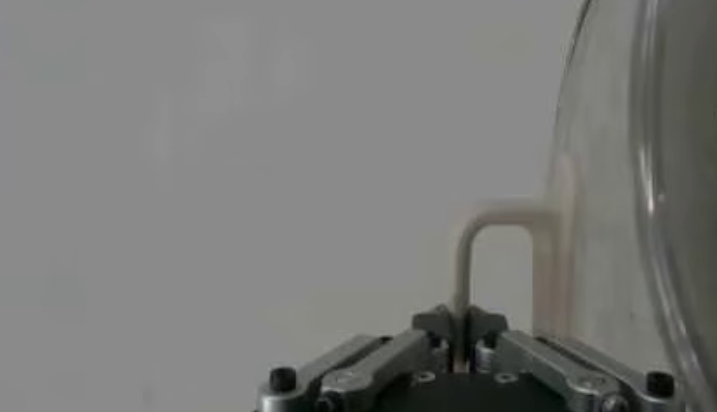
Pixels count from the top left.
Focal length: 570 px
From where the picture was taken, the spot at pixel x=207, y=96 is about 55.8 centimetres away.
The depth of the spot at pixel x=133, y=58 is 56.6 centimetres.
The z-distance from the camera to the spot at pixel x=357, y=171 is 54.5 centimetres.
